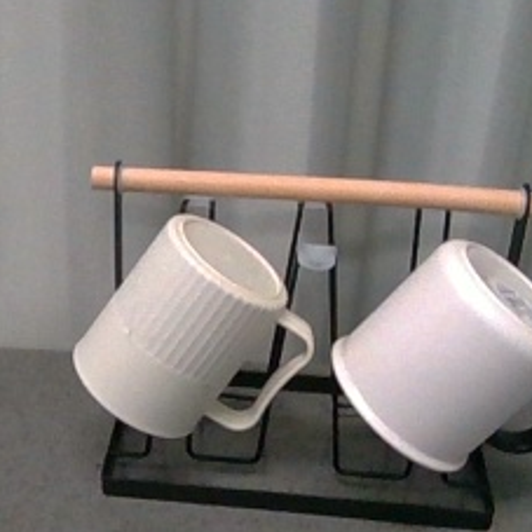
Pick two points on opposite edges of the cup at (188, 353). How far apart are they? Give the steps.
True size: about 11.3 cm
Edge pixels: (131, 426), (264, 259)
Size in pixels = sqrt((264 - 131)^2 + (426 - 259)^2) = 213 px
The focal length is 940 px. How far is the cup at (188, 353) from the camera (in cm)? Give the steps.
Depth = focal length * true size / size in pixels = 940 * 11.3 / 213 = 49.9 cm
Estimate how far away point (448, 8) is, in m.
0.57
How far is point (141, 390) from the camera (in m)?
0.49
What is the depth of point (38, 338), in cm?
69.9
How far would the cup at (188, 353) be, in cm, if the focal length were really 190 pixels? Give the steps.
Depth = focal length * true size / size in pixels = 190 * 11.3 / 213 = 10.1 cm
